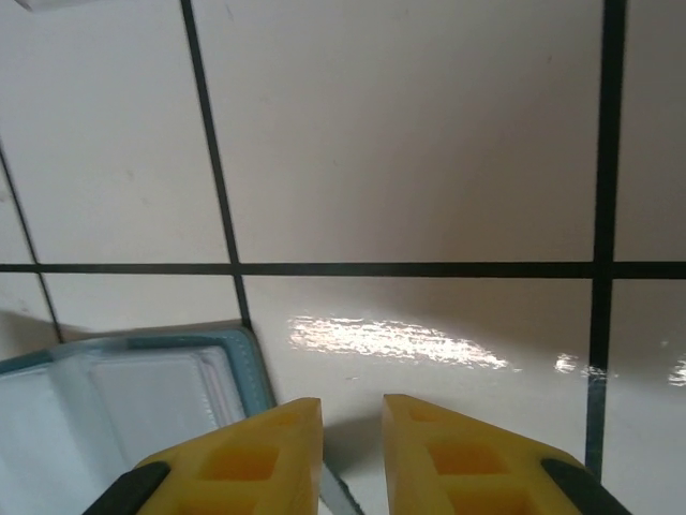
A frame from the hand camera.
How far does the camera sit from the spot at [547, 93]? Round it. Reply in plain English.

It's roughly 9 cm from the lens.

Tell me how far into the scene the spot at [414, 409] sits, measured from the camera. Round it. Reply in plain English.

Roughly 8 cm from the viewpoint.

Estimate depth: the spot at [341, 363]. Round it. Reply in plain English.

I'd say 13 cm.

